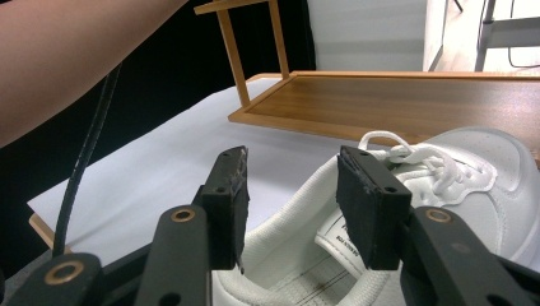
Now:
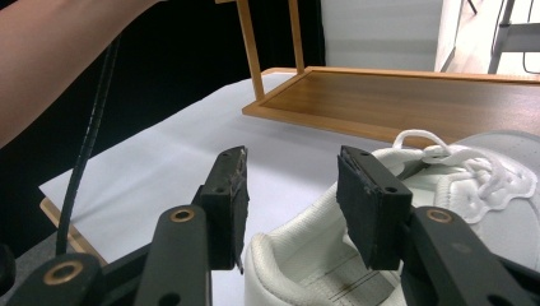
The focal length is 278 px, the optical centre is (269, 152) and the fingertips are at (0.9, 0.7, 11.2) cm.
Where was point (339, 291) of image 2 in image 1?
[313, 291]
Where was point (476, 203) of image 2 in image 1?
[430, 199]
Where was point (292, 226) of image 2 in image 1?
[261, 230]
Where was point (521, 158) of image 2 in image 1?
[484, 154]
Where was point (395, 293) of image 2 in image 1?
[355, 289]
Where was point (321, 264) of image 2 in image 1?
[297, 265]
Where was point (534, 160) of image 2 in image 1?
[496, 154]
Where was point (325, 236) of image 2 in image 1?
[297, 238]
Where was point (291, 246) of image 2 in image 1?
[262, 249]
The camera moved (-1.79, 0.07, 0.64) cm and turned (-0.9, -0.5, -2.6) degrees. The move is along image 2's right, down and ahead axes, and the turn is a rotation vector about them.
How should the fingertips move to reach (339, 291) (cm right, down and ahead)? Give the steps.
In image 1: (313, 291)
Lens distortion: small
Without the rotation = (313, 291) rotated by (0.9, 0.5, 2.6) degrees = (309, 288)
Disparity in x = 309 - 339 = -30 px
Pixels from centre = 309 - 269 = 40 px
Depth = (focal length * move right - pixels from centre * move ahead) / disparity = (278 * (-1.79) - 40 * 0.64) / (-30) = (-497.62 - 25.6) / (-30) = -523.22 / (-30) = 17.4 cm
Right of the camera = (x - centre x) * depth / focal length = (339 - 269) * 17.4 / 278 = 4.4 cm
Down from the camera = (y - centre y) * depth / focal length = (291 - 152) * 17.4 / 278 = 8.7 cm
Offset = (right, down, depth) - fingertips = (4.4, 8.7, 17.4) - (0.9, 0.7, 11.2) = (3.5, 8.0, 6.2) cm
Is that point where the fingertips would close? no
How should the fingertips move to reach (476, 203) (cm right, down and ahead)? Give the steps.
In image 1: (430, 199)
Lens distortion: small
Without the rotation = (430, 199) rotated by (0.9, 0.5, 2.6) degrees = (431, 202)
Disparity in x = 431 - 476 = -45 px
Pixels from centre = 431 - 269 = 162 px
Depth = (focal length * move right - pixels from centre * move ahead) / disparity = (278 * (-1.79) - 162 * 0.64) / (-45) = (-497.62 - 103.68) / (-45) = -601.3 / (-45) = 13.4 cm
Right of the camera = (x - centre x) * depth / focal length = (476 - 269) * 13.4 / 278 = 10.0 cm
Down from the camera = (y - centre y) * depth / focal length = (203 - 152) * 13.4 / 278 = 2.5 cm
Offset = (right, down, depth) - fingertips = (10.0, 2.5, 13.4) - (0.9, 0.7, 11.2) = (9.1, 1.8, 2.2) cm
Is that point where the fingertips would close? no
